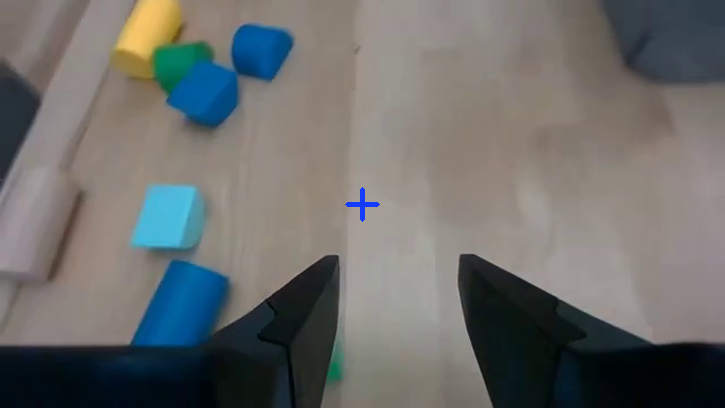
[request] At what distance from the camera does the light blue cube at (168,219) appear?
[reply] 197 mm
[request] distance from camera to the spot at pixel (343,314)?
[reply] 183 mm
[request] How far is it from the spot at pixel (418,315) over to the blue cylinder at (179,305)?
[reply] 112 mm
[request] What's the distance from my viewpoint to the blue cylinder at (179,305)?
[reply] 166 mm
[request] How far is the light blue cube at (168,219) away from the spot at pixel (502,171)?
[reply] 186 mm
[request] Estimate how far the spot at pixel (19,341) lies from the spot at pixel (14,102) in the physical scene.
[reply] 162 mm
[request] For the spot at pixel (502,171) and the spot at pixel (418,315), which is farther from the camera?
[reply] The spot at pixel (502,171)
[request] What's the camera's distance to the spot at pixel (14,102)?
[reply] 248 mm
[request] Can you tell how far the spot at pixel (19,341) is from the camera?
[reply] 194 mm
